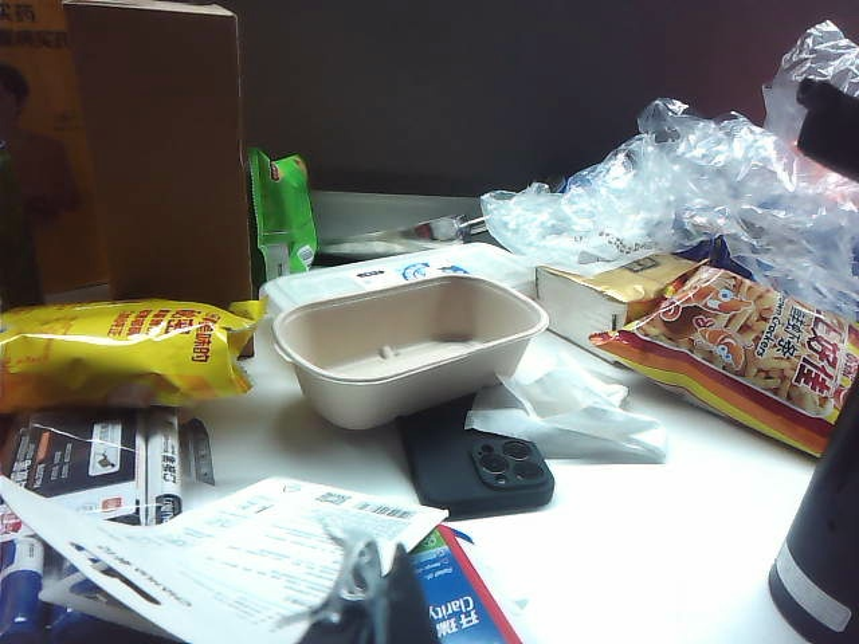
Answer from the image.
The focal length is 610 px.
From the viewpoint of this photo, the black phone located at column 473, row 468 is 355 millimeters away.
From the viewpoint of this photo, the yellow packet located at column 122, row 352 is 330 millimeters away.
Edge to edge, the black phone located at column 473, row 468 spans 79 millimeters.
